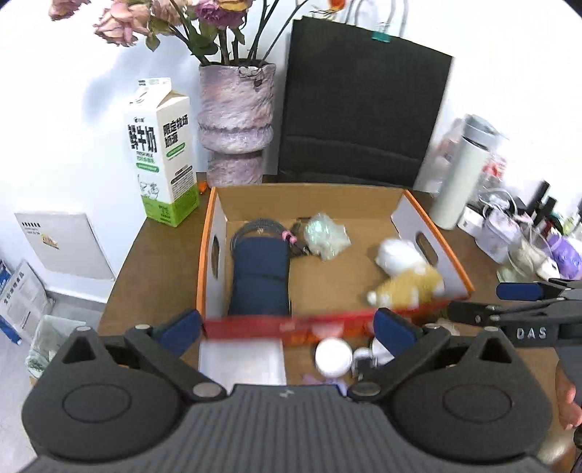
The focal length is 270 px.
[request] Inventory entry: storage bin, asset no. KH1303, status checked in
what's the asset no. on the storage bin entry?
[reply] KH1303
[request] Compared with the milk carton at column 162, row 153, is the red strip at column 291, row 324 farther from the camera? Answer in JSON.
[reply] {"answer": false}
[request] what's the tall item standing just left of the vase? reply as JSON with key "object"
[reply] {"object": "milk carton"}
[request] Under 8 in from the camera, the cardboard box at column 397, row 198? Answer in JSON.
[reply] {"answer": false}
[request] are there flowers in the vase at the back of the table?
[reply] Yes, there are.
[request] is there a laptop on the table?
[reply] No, no laptop.
